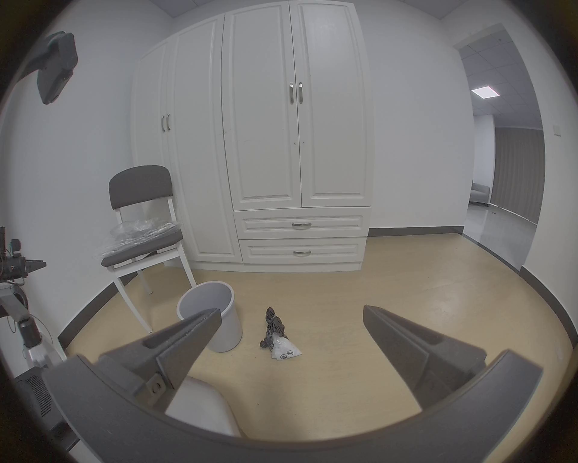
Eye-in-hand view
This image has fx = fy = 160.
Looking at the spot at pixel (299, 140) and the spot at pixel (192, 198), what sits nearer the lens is the spot at pixel (299, 140).
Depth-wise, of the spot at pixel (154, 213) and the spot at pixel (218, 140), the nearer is the spot at pixel (218, 140).
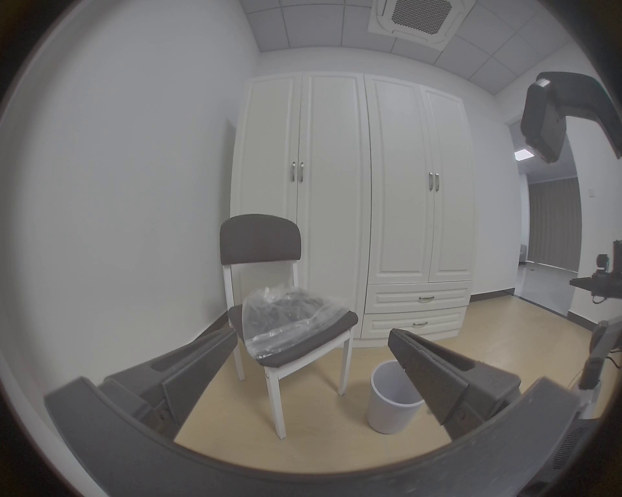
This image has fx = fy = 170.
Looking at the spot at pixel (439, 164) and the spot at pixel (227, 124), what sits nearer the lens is the spot at pixel (439, 164).
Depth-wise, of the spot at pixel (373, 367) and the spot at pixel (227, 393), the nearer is the spot at pixel (227, 393).
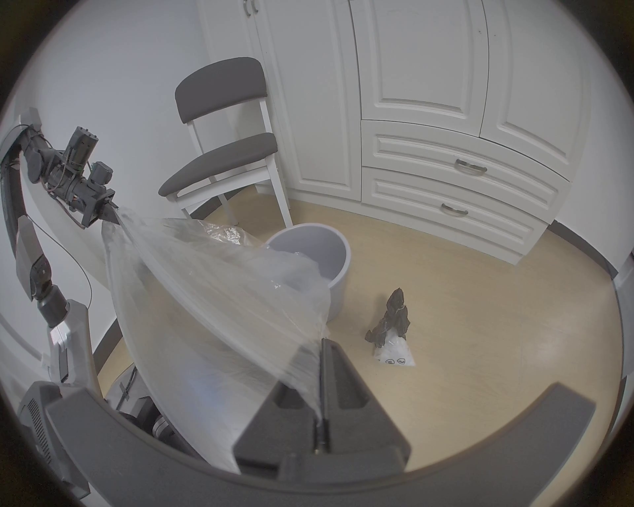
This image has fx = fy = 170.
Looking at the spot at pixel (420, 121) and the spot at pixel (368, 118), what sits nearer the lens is the spot at pixel (420, 121).
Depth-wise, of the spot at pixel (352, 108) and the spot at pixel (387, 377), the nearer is the spot at pixel (387, 377).
